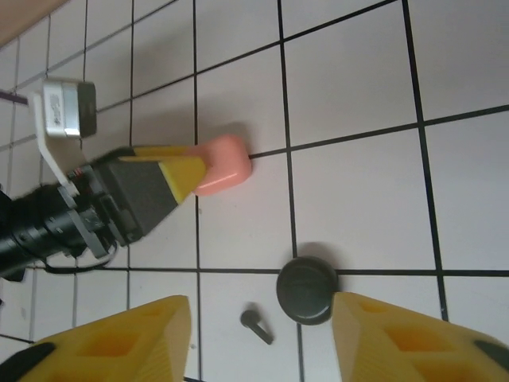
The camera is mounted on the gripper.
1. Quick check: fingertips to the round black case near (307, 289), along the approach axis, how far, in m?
0.104m
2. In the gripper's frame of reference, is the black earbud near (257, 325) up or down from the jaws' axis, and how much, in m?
down 0.136m
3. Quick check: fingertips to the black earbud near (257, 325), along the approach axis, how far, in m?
0.112m
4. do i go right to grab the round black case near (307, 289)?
yep
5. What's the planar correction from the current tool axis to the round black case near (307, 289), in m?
right 0.036m, down 0.090m
